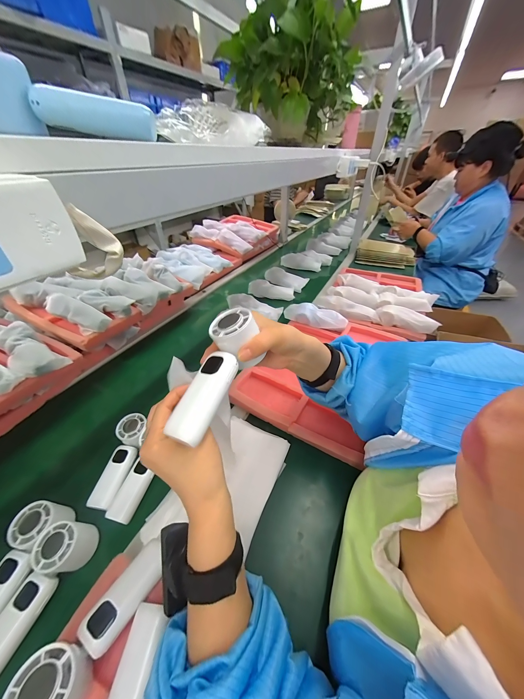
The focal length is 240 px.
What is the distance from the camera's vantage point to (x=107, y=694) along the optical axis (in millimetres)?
243

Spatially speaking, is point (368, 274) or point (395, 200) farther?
point (395, 200)

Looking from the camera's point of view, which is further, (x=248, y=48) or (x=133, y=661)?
(x=248, y=48)

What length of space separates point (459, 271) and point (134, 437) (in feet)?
5.348

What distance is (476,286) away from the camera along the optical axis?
127.8cm

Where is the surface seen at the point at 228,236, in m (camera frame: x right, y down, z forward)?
(-0.172, -0.575, 1.211)

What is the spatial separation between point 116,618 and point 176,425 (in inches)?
9.42

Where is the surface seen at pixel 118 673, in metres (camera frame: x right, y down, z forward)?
(-0.154, 0.347, 0.255)

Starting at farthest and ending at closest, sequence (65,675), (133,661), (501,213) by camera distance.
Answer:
(501,213)
(133,661)
(65,675)

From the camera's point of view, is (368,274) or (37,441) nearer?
(37,441)

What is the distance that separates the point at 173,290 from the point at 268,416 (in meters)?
0.539

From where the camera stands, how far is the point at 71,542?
0.320 metres

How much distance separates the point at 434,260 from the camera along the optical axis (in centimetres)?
122.3

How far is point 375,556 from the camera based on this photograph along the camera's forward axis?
0.238 m

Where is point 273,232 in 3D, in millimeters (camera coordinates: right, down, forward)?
(65, -689, 1400)

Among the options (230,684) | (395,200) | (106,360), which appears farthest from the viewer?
(395,200)

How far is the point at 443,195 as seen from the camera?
1741mm

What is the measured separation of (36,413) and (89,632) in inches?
18.72

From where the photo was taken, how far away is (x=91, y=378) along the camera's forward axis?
64.4cm

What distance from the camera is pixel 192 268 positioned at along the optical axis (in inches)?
38.31

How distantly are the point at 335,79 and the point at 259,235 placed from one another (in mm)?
662

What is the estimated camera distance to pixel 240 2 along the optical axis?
0.919 meters

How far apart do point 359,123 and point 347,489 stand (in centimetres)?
174.3
